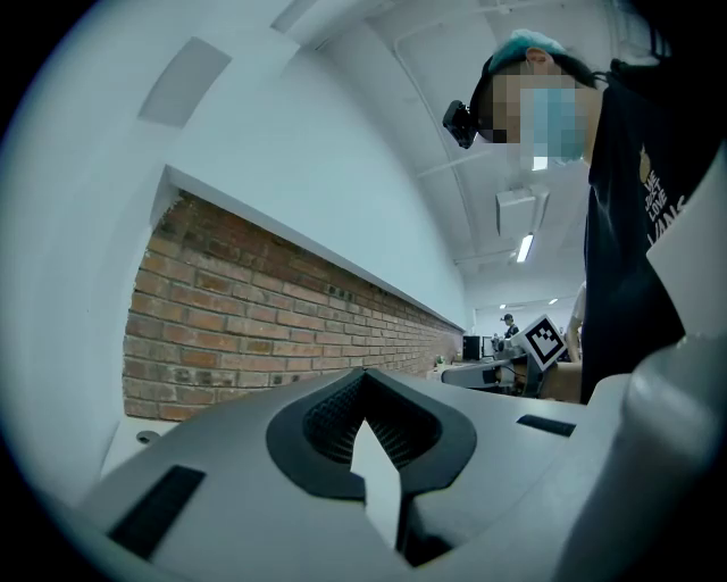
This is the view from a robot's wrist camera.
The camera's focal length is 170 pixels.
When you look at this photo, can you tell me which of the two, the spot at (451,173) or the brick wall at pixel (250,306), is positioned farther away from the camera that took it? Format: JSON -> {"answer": "spot at (451,173)"}
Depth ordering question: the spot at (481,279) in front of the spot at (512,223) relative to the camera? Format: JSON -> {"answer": false}
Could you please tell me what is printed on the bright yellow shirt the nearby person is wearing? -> The nearby person's shirt is actually black or very dark, not bright yellow, and it has light lettering on it.
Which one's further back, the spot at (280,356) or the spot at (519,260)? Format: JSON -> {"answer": "spot at (519,260)"}
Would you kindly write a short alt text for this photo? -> Fisheye view from a gripper in a white-ceilinged workspace, with a masked person standing on the right.
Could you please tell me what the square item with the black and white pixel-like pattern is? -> A fiducial marker
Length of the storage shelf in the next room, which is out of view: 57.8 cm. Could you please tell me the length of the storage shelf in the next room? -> The storage shelf in the next room is 57.8 cm long.
